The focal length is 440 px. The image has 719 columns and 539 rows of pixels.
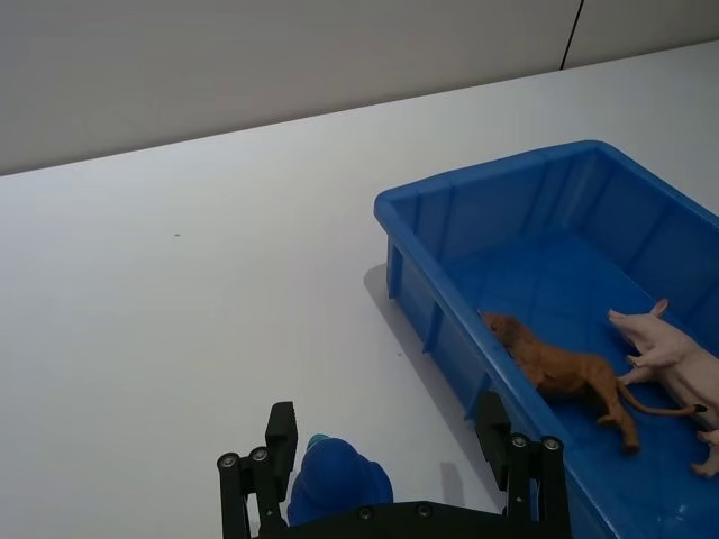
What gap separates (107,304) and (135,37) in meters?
0.223

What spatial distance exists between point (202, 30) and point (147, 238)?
0.613ft

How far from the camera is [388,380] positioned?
25.0 centimetres

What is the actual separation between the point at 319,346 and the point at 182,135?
0.276 meters

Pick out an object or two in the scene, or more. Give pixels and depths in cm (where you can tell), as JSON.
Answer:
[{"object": "box", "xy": [494, 181], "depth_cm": 27.0}, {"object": "brown doll", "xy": [564, 366], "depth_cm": 22.2}, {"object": "pink doll", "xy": [674, 355], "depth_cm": 23.0}, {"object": "small blue ball", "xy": [335, 482]}]

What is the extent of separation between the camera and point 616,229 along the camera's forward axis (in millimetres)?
300

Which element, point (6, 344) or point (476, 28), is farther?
point (476, 28)

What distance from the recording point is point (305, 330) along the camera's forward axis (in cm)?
27.1

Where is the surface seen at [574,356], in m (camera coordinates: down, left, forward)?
(0.048, -0.110, 0.227)

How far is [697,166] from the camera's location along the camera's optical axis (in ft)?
1.384

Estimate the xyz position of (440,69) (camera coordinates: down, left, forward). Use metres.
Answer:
(-0.218, -0.089, 0.496)

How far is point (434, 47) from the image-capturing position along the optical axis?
47.4cm

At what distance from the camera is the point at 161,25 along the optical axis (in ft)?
1.166

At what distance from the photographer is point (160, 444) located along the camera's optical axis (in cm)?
22.1

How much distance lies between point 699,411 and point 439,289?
0.145 m

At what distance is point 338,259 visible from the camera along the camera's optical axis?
31.4 cm

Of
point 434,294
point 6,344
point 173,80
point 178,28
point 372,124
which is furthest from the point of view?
point 372,124

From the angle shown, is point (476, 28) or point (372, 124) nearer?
point (372, 124)
